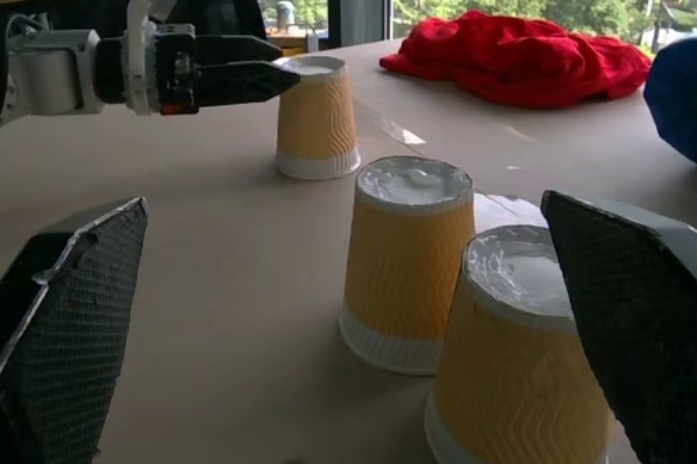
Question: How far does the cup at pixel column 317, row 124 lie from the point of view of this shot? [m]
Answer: About 0.420 m.

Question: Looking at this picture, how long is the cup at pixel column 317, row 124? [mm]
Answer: About 96 mm.

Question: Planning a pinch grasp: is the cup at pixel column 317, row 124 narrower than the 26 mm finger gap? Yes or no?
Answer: No.

